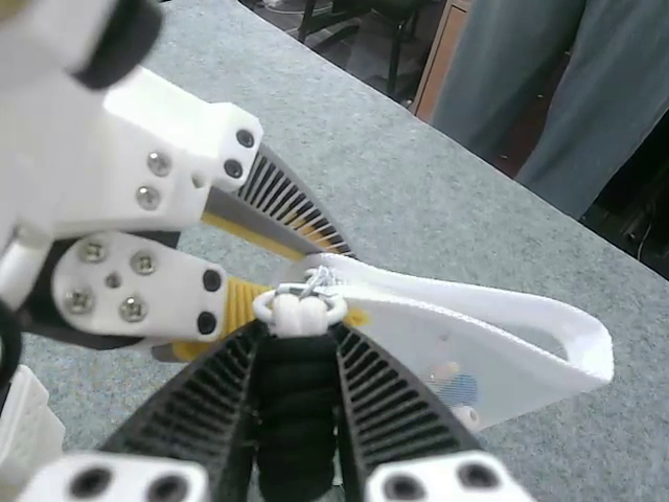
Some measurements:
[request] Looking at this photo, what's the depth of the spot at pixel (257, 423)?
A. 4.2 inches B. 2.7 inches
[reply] A. 4.2 inches
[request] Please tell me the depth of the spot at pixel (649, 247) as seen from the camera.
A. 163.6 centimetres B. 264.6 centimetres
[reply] A. 163.6 centimetres
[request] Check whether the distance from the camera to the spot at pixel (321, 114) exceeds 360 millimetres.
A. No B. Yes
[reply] B. Yes
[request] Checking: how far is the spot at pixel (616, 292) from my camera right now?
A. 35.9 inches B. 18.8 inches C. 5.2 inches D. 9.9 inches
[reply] B. 18.8 inches
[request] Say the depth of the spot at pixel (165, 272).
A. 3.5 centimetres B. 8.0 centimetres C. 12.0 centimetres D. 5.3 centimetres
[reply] C. 12.0 centimetres
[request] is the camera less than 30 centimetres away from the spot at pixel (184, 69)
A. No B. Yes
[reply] A. No
